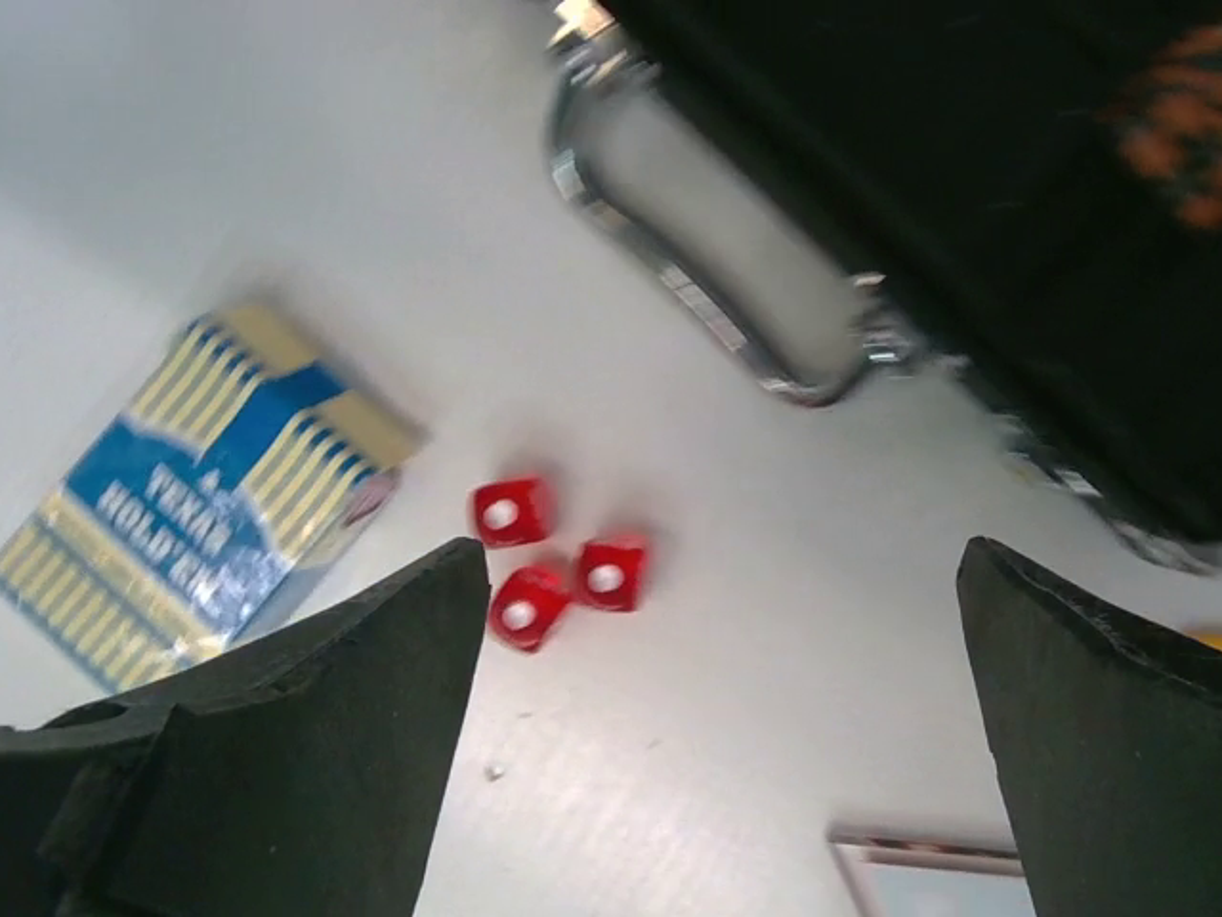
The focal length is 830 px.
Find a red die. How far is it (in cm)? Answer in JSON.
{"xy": [514, 505], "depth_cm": 21.9}
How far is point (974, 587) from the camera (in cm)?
13.9
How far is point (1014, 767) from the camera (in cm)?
11.9
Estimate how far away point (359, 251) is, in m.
0.238
